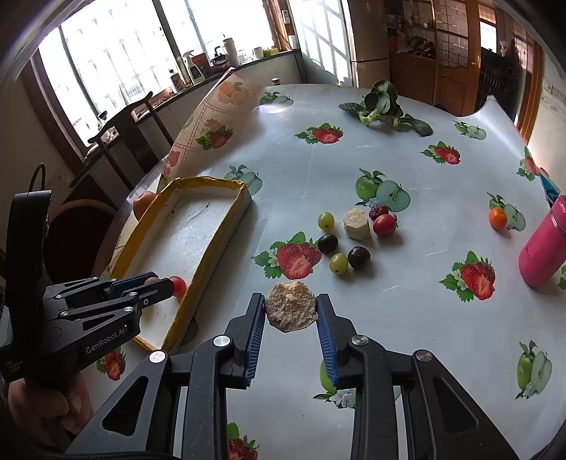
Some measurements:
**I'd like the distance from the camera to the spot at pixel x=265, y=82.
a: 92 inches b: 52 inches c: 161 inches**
b

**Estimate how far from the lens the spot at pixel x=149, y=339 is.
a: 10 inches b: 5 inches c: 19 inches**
a

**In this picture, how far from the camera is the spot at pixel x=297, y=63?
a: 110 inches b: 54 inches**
b

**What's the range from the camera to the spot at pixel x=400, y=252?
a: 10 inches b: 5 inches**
a

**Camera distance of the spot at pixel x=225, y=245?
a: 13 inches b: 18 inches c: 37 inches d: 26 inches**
a

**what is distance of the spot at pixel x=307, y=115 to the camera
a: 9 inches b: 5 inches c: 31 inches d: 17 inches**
d

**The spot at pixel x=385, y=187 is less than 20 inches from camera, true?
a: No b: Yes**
b

